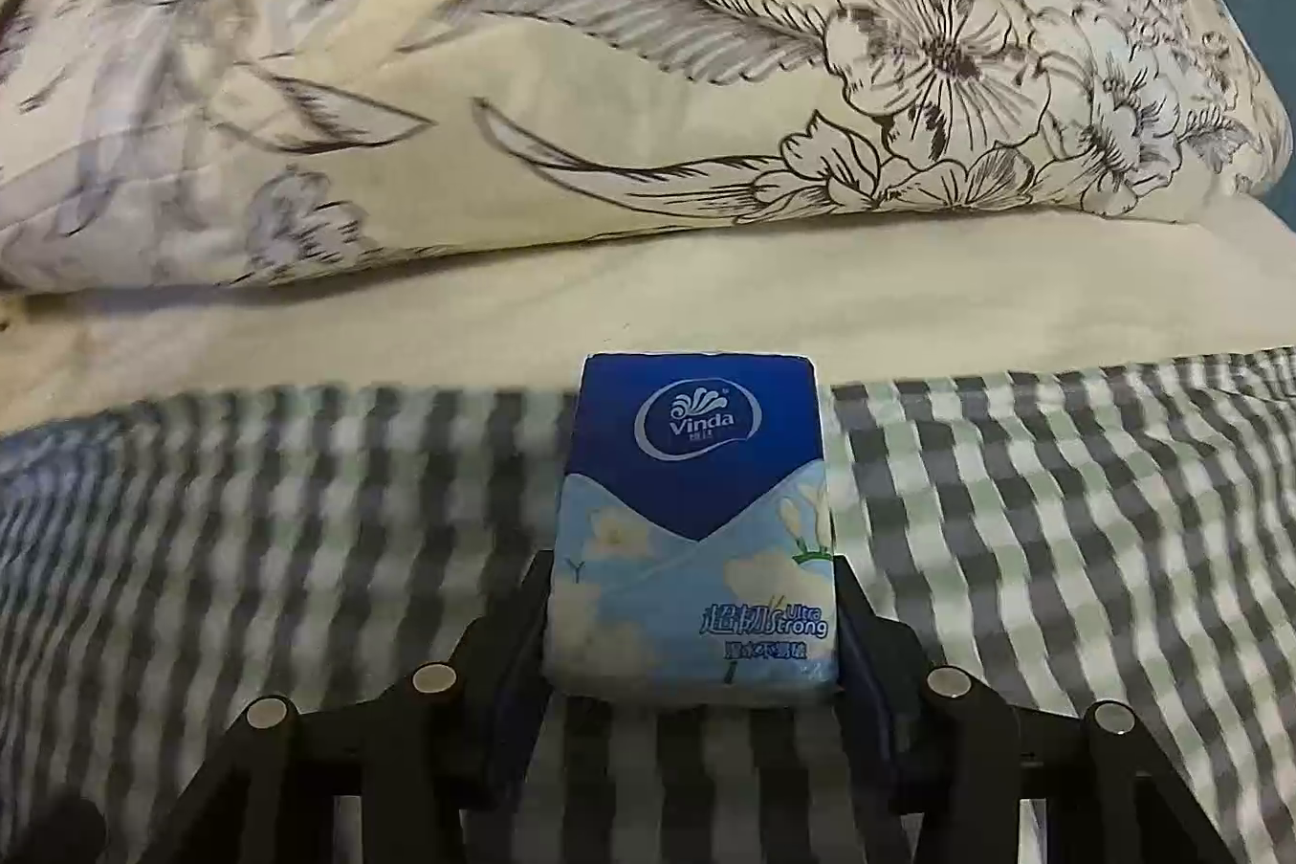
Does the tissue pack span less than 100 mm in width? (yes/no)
Yes.

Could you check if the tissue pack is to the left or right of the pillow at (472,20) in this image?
Right.

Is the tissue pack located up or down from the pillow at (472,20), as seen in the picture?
Down.

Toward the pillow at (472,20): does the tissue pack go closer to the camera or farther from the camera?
Farther.

